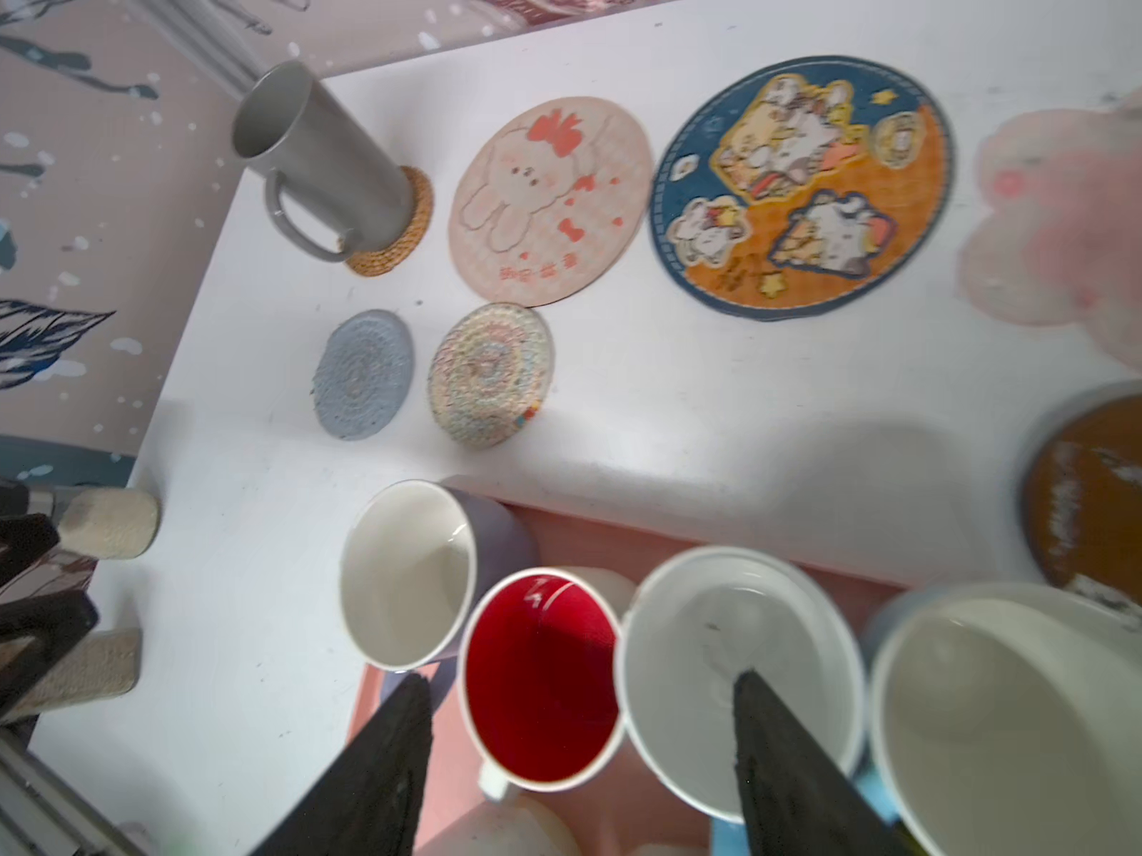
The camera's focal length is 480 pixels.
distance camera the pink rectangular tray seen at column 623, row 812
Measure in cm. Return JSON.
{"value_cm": 25.9}
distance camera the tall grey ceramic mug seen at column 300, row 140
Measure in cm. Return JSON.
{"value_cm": 33.7}
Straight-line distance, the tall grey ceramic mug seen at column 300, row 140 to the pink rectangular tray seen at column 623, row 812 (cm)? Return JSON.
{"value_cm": 44.6}
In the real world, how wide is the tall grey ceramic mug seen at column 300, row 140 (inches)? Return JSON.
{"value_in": 3.7}
